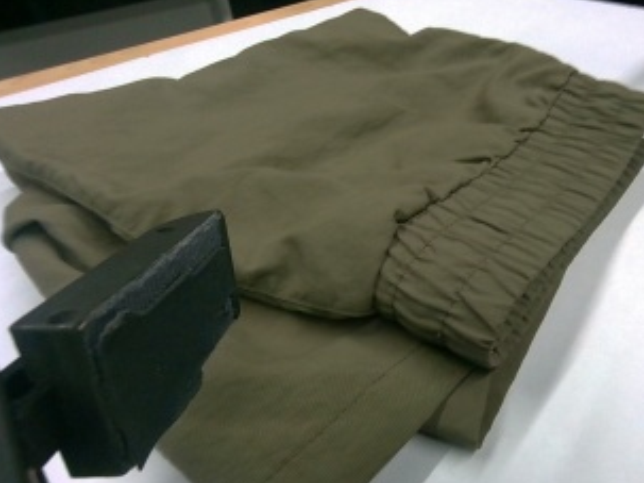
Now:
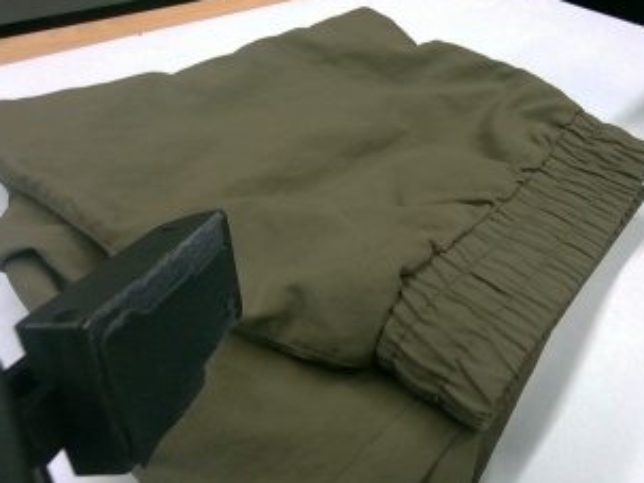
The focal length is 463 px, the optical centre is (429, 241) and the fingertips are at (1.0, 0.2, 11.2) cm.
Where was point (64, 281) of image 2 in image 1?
[66, 251]
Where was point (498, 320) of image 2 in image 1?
[498, 254]
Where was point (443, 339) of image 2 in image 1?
[441, 274]
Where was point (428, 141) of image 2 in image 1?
[425, 117]
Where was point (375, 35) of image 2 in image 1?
[368, 28]
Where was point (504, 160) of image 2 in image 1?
[501, 123]
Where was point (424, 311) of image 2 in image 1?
[421, 251]
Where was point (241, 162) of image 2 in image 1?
[241, 146]
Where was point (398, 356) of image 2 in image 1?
[397, 297]
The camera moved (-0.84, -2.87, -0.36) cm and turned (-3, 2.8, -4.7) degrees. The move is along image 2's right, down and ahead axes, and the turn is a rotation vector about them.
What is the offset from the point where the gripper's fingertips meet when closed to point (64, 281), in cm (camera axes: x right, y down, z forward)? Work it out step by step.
In image 1: (66, 251)
Lens distortion: small
Corrected for the turn = (66, 251) rotated by (3, -2.8, 4.7) degrees = (29, 195)
Disparity in y = 195 − 281 = -86 px
Pixels from centre = 195 − 241 = -46 px
Depth = (focal length × move down − pixels from centre × move ahead) ÷ disparity = (463 × (-2.87) − (-46) × (-0.36)) ÷ (-86) = (-1328.81 − 16.56) ÷ (-86) = -1345.37 ÷ (-86) = 15.6 cm
Right of the camera = (x − centre x) × depth ÷ focal length = (64 − 429) × 15.6 ÷ 463 = -12.3 cm
Down from the camera = (y − centre y) × depth ÷ focal length = (281 − 241) × 15.6 ÷ 463 = 1.3 cm
Offset = (right, down, depth) − fingertips = (-12.3, 1.3, 15.6) − (1.0, 0.2, 11.2) = (-13.3, 1.1, 4.4) cm
Between the fingers? no
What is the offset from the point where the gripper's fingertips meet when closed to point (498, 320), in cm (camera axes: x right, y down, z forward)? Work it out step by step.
In image 1: (498, 254)
Lens distortion: small
Corrected for the turn = (498, 254) rotated by (3, -2.8, 4.7) degrees = (475, 234)
Disparity in y = 234 − 320 = -86 px
Pixels from centre = 234 − 241 = -7 px
Depth = (focal length × move down − pixels from centre × move ahead) ÷ disparity = (463 × (-2.87) − (-7) × (-0.36)) ÷ (-86) = (-1328.81 − 2.52) ÷ (-86) = -1331.33 ÷ (-86) = 15.5 cm
Right of the camera = (x − centre x) × depth ÷ focal length = (498 − 429) × 15.5 ÷ 463 = 2.3 cm
Down from the camera = (y − centre y) × depth ÷ focal length = (320 − 241) × 15.5 ÷ 463 = 2.6 cm
Offset = (right, down, depth) − fingertips = (2.3, 2.6, 15.5) − (1.0, 0.2, 11.2) = (1.3, 2.4, 4.3) cm
Between the fingers? no
